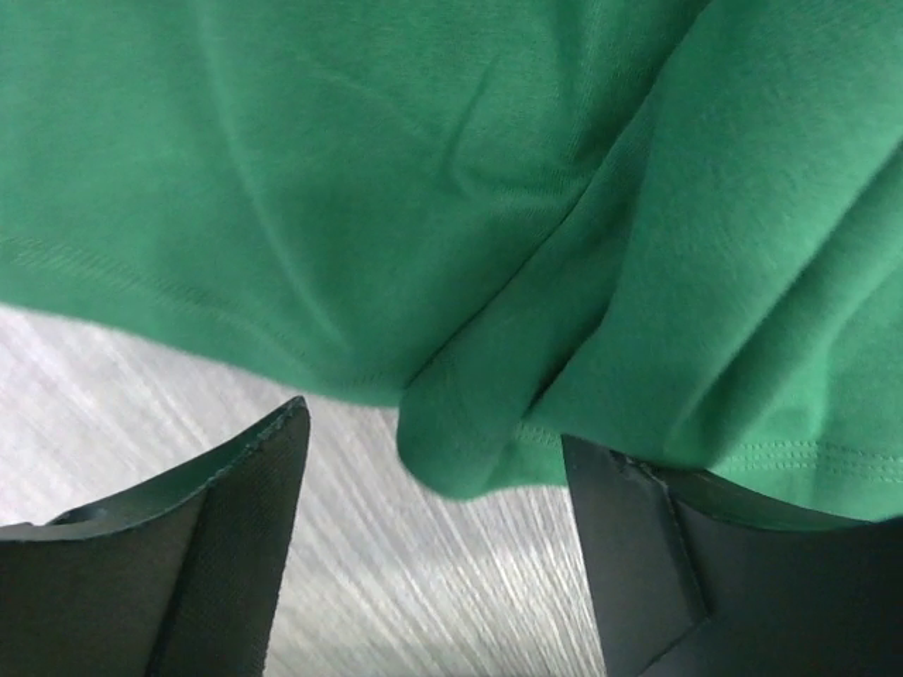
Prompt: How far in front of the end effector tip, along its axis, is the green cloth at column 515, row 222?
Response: around 0.6 inches

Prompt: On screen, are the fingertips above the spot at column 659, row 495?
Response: yes

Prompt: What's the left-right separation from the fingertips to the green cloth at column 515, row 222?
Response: right 0.7 inches

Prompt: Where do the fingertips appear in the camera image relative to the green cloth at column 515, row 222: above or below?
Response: below

